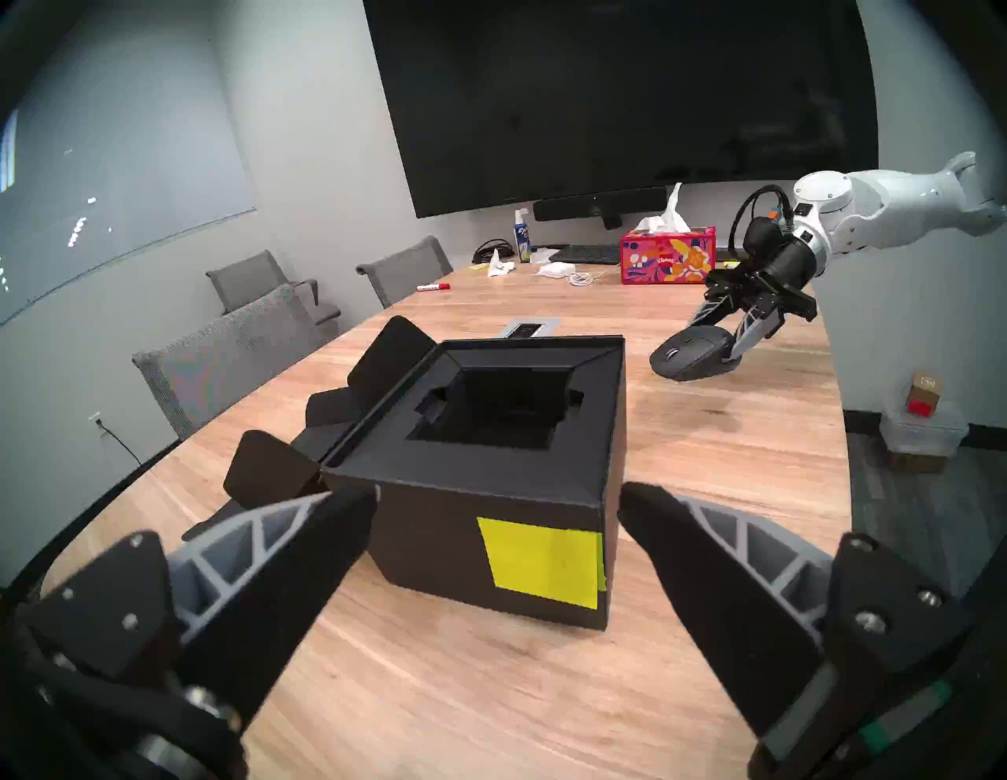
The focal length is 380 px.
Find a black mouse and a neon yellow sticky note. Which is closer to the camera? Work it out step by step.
Black mouse: pixel (694, 353), depth ≈ 41.0 cm
Neon yellow sticky note: pixel (533, 559), depth ≈ 24.9 cm
Depths: 24.9 < 41.0
Answer: neon yellow sticky note
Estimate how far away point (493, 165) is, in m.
1.35
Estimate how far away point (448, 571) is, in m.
0.30
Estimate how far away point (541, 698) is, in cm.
25.1
